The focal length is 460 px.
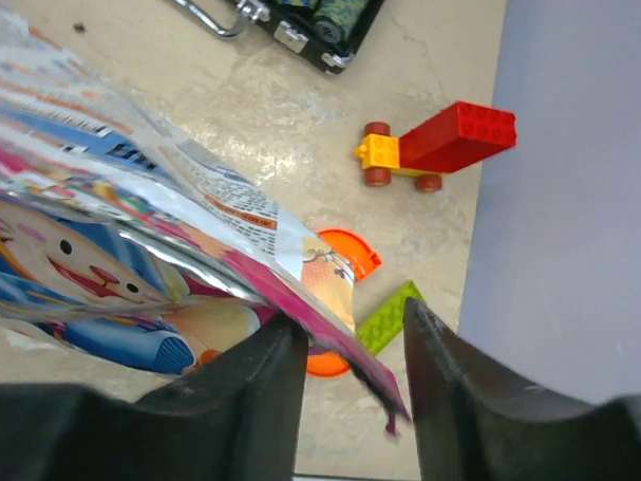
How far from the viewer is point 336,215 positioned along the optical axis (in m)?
0.46

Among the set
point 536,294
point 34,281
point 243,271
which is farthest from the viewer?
point 536,294

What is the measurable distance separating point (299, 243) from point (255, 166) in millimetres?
228

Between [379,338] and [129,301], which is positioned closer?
[129,301]

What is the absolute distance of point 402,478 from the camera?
0.46 m

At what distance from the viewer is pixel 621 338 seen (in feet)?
1.18

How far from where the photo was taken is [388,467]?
1.491 ft

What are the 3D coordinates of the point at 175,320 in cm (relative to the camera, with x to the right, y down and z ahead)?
(-6.4, 3.6, 21.0)

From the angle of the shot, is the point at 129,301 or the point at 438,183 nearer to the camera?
the point at 129,301

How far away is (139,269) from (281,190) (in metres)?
0.29

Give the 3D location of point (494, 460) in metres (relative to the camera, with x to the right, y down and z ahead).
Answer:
(0.024, 0.030, 0.059)

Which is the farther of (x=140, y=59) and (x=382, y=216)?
(x=382, y=216)

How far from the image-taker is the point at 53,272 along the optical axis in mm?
184

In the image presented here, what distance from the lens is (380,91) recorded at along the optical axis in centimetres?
49.7

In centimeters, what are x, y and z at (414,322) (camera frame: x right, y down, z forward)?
(2.7, 2.3, 12.7)

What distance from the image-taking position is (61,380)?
358mm

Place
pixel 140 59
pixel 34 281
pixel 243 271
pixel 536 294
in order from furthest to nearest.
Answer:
pixel 536 294
pixel 140 59
pixel 34 281
pixel 243 271

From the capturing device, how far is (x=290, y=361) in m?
0.12

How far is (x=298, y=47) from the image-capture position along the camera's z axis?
43.9 centimetres

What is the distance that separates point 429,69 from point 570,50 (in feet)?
0.52

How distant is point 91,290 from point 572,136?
18.47 inches

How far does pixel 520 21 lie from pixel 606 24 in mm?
141

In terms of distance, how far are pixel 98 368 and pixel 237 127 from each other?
0.768 ft
